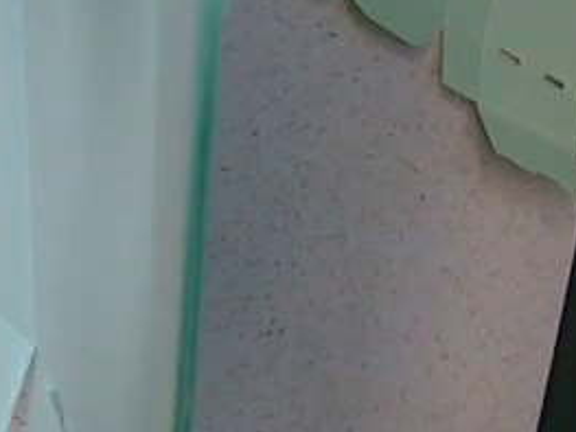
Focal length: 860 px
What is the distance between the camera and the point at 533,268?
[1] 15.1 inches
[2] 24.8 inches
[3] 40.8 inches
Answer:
[2] 24.8 inches
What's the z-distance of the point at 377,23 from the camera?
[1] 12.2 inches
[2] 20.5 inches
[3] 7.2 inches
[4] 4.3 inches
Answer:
[2] 20.5 inches
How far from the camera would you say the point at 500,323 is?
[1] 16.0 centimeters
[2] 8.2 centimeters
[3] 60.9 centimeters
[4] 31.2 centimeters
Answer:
[3] 60.9 centimeters
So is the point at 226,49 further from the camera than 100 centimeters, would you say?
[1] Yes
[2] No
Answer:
[2] No
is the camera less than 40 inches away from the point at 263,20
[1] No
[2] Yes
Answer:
[2] Yes
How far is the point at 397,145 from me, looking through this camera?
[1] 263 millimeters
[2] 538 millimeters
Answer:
[2] 538 millimeters
